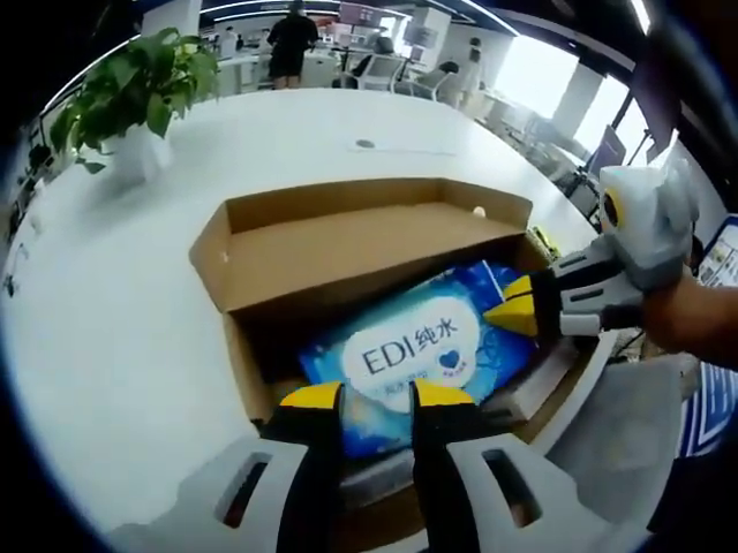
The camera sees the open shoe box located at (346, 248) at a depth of 19.1 cm.
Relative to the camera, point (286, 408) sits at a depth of 7.0 cm.
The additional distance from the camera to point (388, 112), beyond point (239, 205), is 42.7 cm.
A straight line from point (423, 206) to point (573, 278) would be 22.0 cm long.
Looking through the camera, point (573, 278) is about 14.6 cm away.
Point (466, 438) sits 6.0 cm from the camera.
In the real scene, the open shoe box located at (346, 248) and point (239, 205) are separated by 13.7 cm, point to point.
